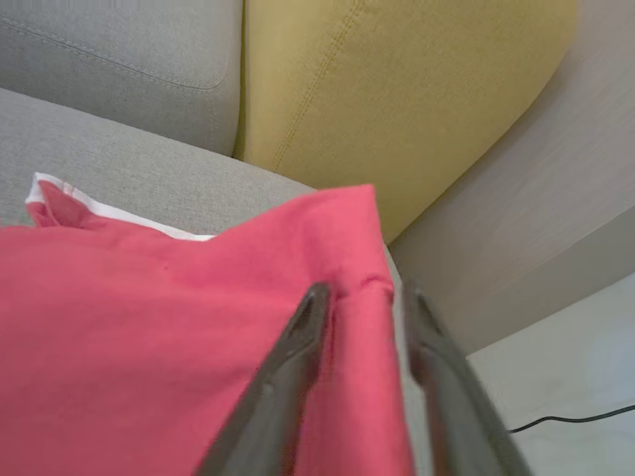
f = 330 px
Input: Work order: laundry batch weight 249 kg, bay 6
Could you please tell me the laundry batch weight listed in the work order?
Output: The laundry batch weight listed is 249 kg.
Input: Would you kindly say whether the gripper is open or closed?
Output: The gripper appears to be closed, with its blurry grey fingers pinched together around something.
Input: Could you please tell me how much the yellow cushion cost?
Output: I'm sorry, but the price of the yellow cushion can't be told from this photo.
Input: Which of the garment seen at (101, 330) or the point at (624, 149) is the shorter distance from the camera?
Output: garment seen at (101, 330)
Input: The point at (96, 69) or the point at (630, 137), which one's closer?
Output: point at (630, 137)
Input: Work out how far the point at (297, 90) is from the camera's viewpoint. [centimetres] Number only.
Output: 41.1
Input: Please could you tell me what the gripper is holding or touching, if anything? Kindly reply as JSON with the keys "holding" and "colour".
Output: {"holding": "fabric", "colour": "pinkish red"}
